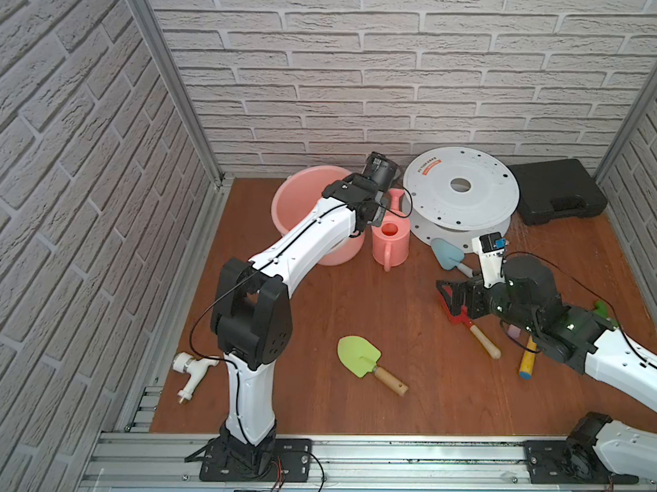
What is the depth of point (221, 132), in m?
1.148
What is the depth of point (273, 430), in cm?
67.2
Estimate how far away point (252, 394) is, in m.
0.574
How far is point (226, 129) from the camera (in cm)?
113.8
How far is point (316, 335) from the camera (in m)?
0.918
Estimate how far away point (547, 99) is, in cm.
105.8
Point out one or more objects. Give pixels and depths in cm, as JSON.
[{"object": "black plastic tool case", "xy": [552, 189], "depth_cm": 111.0}]
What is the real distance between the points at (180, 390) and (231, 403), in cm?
29.2
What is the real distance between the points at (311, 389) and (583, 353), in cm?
55.1
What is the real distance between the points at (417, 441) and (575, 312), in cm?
42.1
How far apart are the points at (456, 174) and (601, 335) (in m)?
0.629
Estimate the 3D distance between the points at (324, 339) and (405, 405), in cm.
22.9
